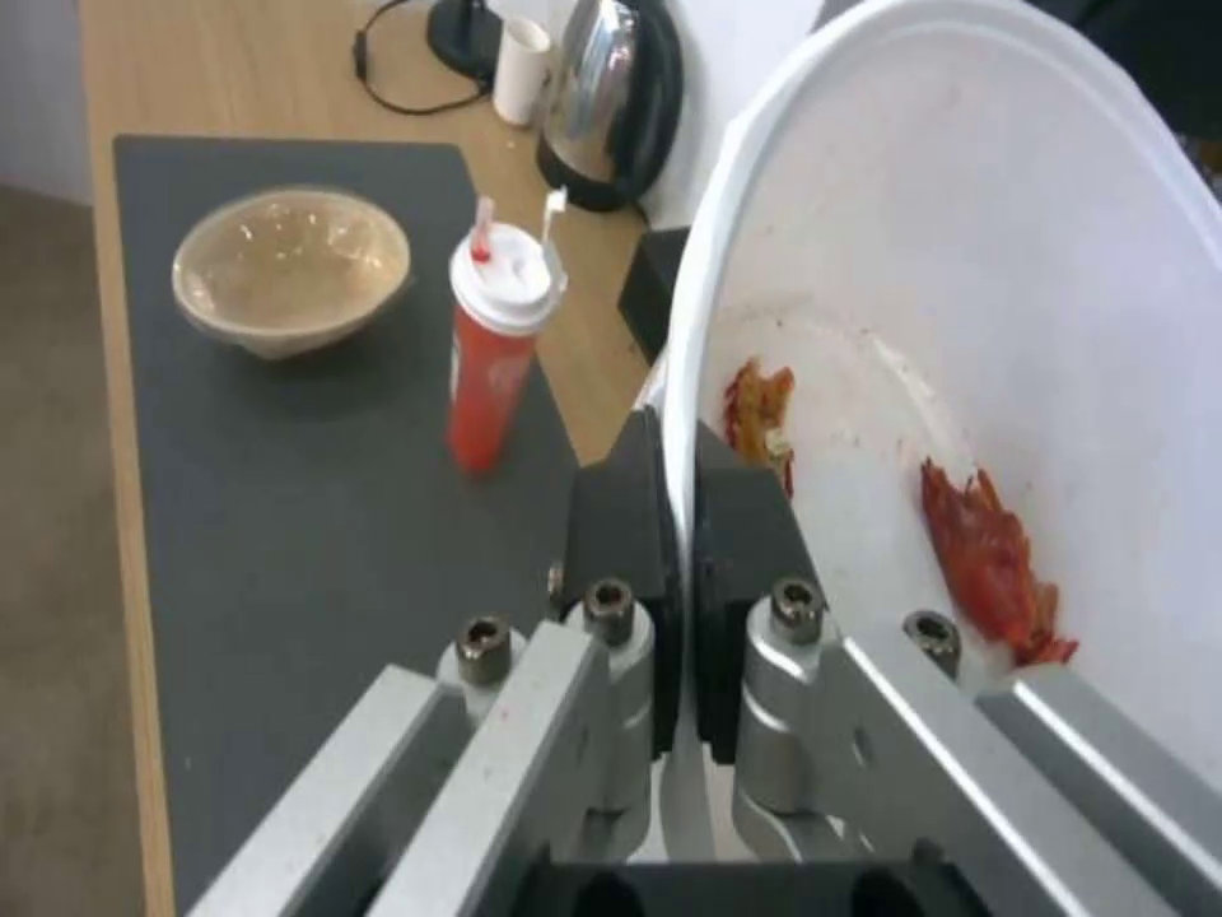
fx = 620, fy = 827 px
Before I pick it up, is the tan bowl at pixel (292, 266) wider than 7 centimeters?
Answer:
yep
between the white bowl at pixel (994, 369) and the tan bowl at pixel (292, 266) which is further from camera
Answer:
The tan bowl is deeper.
how far away is the red cup at pixel (498, 359) from the camera in this shot
Give it in cm.
Answer:
Somewhere near 53.5 centimeters.
